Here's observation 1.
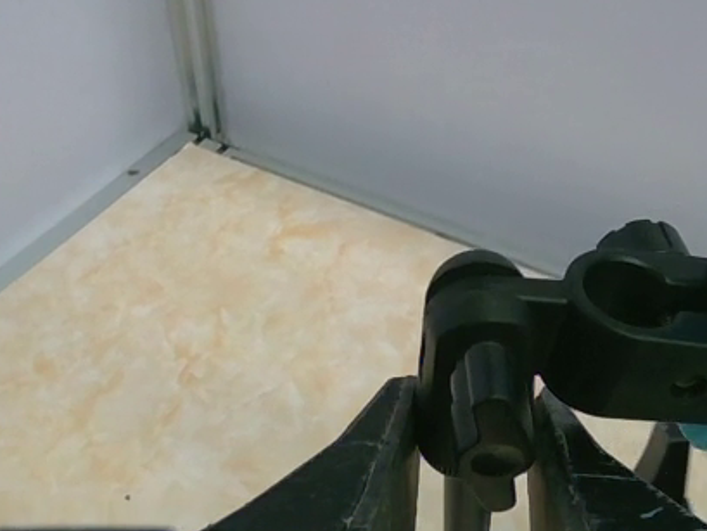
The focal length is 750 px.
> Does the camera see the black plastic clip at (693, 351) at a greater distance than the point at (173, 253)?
no
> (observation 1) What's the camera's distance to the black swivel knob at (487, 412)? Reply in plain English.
The black swivel knob at (487, 412) sits about 3.8in away.
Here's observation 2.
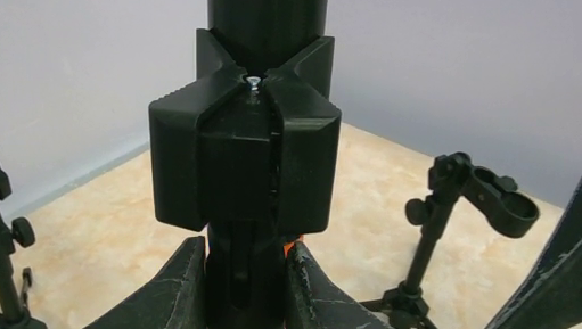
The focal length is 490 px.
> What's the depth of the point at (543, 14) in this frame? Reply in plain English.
It's 26.3in away.
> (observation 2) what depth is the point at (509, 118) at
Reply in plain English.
Estimated at 29.3in.
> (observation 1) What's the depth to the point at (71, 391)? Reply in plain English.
Close to 22.4in.
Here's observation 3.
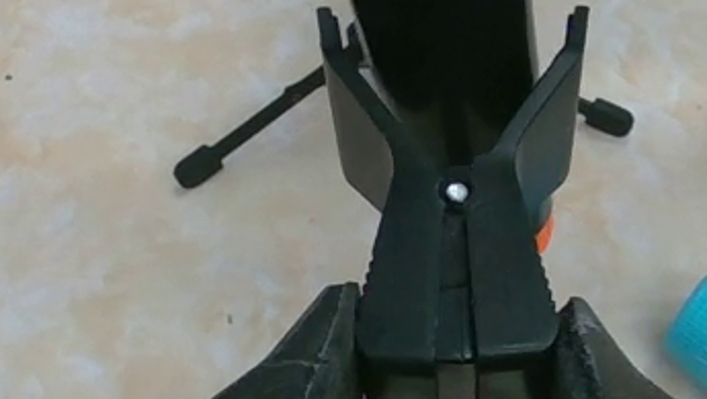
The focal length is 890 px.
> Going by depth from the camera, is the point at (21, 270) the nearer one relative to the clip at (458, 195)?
no
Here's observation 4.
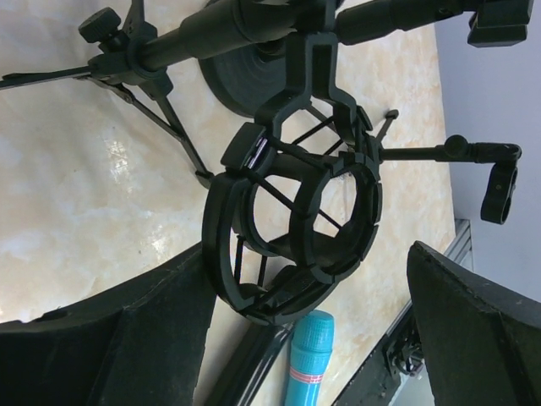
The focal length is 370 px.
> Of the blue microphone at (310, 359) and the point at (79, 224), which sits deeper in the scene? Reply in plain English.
My answer is the blue microphone at (310, 359).
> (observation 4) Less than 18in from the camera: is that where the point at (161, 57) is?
yes
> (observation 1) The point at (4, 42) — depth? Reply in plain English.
Depth: 24.1in.
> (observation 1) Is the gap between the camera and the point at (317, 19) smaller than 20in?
no
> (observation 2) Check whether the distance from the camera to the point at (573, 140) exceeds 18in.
yes
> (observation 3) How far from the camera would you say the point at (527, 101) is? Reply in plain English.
6.5in, roughly.
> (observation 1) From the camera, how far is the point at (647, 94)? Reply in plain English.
I'd estimate 23.0in.
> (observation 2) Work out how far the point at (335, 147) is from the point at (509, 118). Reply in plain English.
Approximately 28.4in.
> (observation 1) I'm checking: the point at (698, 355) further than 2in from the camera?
yes
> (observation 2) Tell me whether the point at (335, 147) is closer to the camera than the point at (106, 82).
yes
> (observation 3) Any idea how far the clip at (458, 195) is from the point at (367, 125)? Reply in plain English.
Approximately 1.0in.
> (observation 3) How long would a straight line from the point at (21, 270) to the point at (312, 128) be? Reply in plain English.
Best guess: 5.9in.
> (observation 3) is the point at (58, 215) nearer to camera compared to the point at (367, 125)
no
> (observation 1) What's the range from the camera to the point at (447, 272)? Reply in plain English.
Close to 4.5in.
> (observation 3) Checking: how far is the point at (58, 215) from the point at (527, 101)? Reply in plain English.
It's about 12.6in.
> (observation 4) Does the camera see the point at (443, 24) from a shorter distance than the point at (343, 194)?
no
